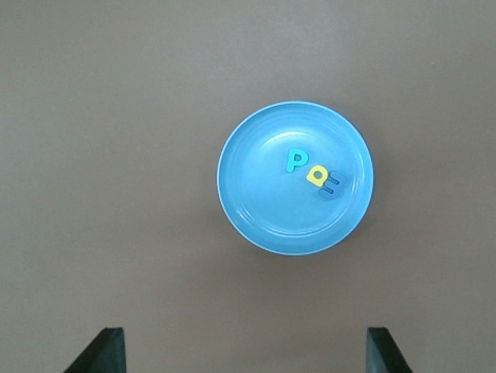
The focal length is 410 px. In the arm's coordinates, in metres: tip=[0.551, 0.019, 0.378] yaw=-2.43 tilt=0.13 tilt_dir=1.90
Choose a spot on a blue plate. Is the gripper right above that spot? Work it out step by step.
Blue plate: at (294, 165)
Going straight down, the gripper lands at: (278, 169)
Gap right in the picture ≈ 0.021 m
Gap up in the picture ≈ 0.006 m
Picture right, in the arm's axes = (cos(yaw), sin(yaw)) = (cos(-2.43), sin(-2.43)) = (-0.757, -0.653)
Picture up, in the arm's axes = (-sin(yaw), cos(yaw)) = (0.653, -0.757)
Move = gap right × picture right + gap up × picture up = 0.021 × (-0.757, -0.653) + 0.006 × (0.653, -0.757) = (-0.012, -0.018) m
New position = tip + move = (0.551, 0.019) + (-0.012, -0.018) = (0.539, 0.001) m
Distance to move = √((-0.012)² + (-0.018)²) = 0.022 m
Lined up (within 0.02 m)? 0.022 ≥ 0.02, so no
